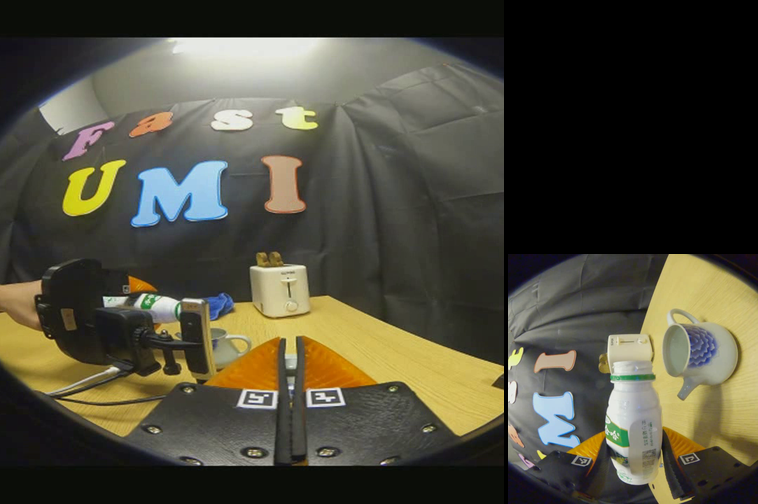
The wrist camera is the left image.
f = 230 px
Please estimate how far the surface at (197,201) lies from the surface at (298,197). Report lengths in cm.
36.9 centimeters
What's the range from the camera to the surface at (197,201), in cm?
76.1 centimeters
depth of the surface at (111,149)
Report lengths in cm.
83.0 centimeters
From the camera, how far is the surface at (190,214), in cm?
75.4 centimeters
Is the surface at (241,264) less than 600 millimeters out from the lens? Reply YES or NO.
NO
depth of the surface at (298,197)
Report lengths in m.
0.792 meters
